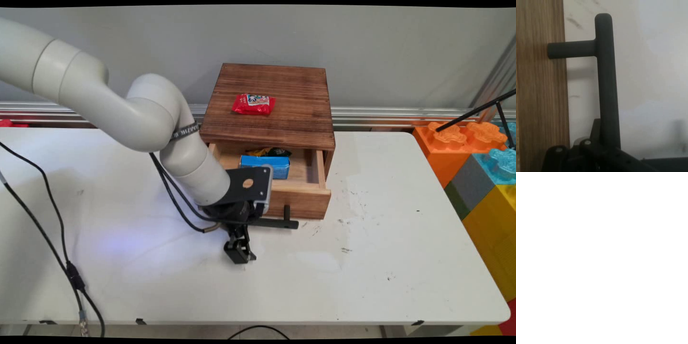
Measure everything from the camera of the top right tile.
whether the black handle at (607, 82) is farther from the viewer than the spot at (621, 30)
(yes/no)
no

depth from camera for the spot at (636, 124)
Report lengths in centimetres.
23.5 centimetres

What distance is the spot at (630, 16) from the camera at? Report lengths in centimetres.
24.7 centimetres

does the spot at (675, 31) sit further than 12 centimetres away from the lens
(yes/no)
yes

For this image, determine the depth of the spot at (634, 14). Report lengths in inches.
9.7 inches

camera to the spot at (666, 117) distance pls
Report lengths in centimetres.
23.2 centimetres

